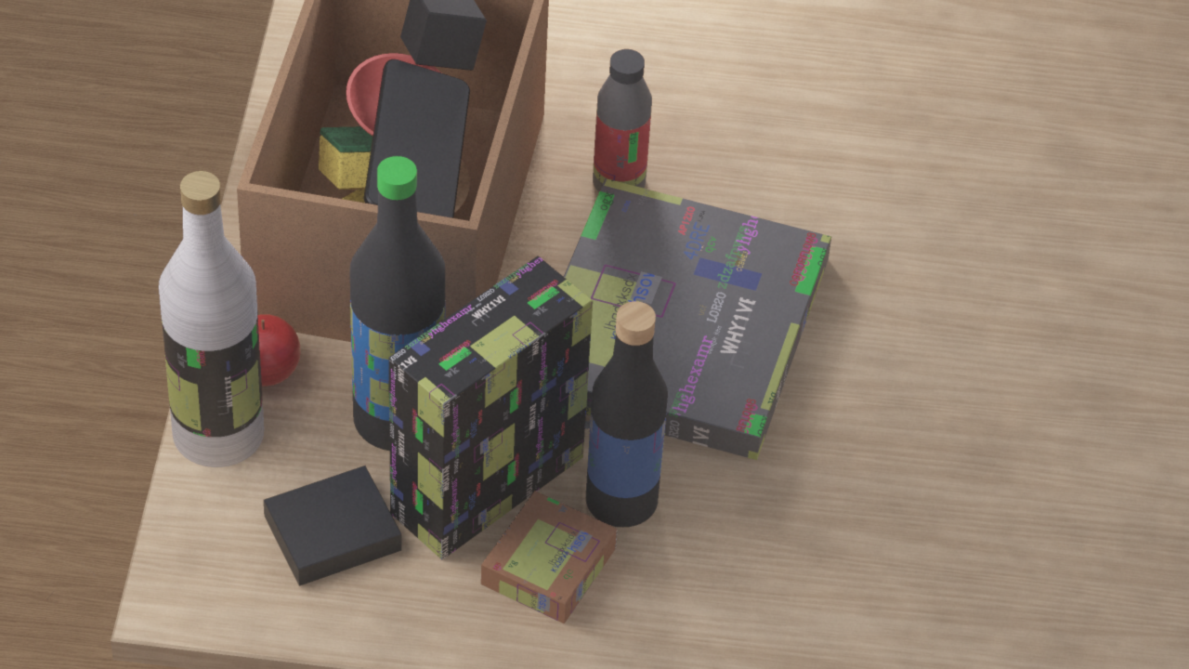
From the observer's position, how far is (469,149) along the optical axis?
2.95 m

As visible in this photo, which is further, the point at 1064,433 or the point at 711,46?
the point at 711,46

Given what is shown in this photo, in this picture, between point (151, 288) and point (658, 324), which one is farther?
point (151, 288)

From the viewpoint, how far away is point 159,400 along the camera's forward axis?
3643 millimetres

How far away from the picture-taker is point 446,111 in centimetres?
279.2

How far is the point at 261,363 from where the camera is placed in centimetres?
273.0

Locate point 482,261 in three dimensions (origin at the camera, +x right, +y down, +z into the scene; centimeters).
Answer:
(-9.3, -6.1, 273.3)

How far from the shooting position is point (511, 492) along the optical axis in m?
2.68

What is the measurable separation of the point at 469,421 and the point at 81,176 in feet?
4.66

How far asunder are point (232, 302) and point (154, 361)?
1.13 meters

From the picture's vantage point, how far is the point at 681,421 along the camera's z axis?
107.51 inches

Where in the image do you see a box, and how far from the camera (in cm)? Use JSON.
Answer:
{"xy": [333, 525], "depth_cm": 264.8}

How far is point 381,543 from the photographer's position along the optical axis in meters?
2.64

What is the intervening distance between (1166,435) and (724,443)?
0.38m

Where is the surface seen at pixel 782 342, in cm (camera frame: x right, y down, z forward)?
(15.9, 0.7, 278.2)

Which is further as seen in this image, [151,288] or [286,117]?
[151,288]

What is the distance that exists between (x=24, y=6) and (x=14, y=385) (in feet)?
1.97

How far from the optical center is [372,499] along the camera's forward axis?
104.99 inches
